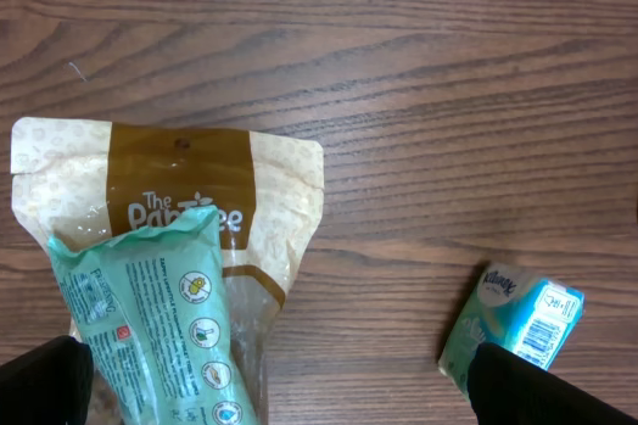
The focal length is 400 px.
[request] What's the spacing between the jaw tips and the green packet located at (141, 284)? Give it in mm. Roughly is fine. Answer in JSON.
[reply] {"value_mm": 82}
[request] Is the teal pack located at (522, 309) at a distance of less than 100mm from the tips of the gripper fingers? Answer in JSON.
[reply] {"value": false}
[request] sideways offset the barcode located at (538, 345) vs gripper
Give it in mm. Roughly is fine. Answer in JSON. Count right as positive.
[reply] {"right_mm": 128}
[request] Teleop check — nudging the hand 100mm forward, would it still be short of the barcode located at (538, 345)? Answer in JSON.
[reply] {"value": false}
